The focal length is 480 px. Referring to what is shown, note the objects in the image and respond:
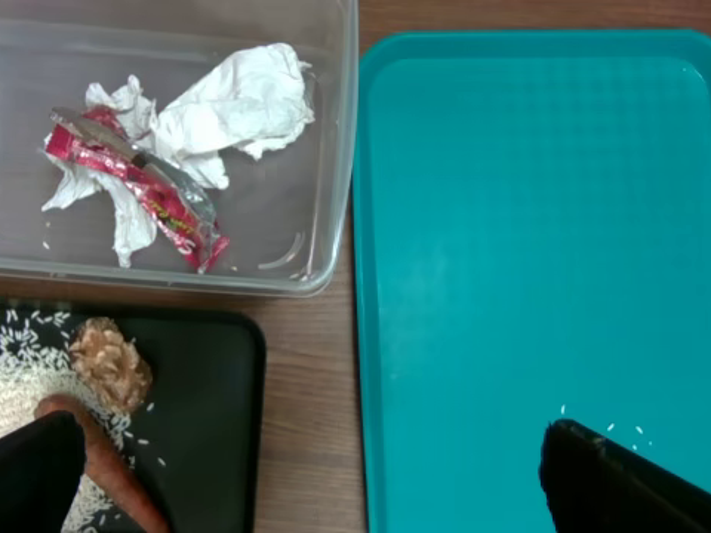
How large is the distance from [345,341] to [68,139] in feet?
0.75

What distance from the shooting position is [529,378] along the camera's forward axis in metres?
0.36

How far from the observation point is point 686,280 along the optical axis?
1.268 feet

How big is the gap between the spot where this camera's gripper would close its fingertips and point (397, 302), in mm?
265

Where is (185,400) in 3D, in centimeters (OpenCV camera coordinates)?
(-12.0, 9.5, 33.1)

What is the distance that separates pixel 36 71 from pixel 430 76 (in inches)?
11.79

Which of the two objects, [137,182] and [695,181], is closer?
[137,182]

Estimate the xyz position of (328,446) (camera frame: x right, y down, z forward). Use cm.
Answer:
(-2.0, 12.8, 34.1)

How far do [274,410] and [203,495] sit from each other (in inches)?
2.97

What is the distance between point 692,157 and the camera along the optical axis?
39.9 centimetres

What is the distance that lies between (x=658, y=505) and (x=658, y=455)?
36.5 cm

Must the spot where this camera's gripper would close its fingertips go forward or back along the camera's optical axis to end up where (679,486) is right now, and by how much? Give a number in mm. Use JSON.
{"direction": "back", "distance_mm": 24}

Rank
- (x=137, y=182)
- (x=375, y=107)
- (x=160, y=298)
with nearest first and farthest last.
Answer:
(x=137, y=182) → (x=160, y=298) → (x=375, y=107)

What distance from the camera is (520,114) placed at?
1.264ft

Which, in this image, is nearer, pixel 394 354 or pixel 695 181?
pixel 394 354

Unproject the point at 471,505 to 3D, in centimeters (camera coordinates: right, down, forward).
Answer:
(8.2, 17.0, 34.8)

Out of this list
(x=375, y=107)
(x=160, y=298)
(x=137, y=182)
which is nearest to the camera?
(x=137, y=182)

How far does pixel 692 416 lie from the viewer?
375 mm

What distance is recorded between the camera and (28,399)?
0.31 metres

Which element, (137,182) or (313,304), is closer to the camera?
(137,182)

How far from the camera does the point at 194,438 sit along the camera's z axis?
0.33 meters

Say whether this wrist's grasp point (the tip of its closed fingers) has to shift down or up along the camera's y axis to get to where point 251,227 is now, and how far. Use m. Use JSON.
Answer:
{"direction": "up", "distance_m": 0.062}

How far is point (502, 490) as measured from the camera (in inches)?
13.84

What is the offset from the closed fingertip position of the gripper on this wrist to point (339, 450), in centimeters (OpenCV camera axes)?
(-0.3, 9.7, 24.7)

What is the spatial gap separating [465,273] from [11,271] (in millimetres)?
331

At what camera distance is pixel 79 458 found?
91 mm

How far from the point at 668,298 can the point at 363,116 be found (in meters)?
0.27
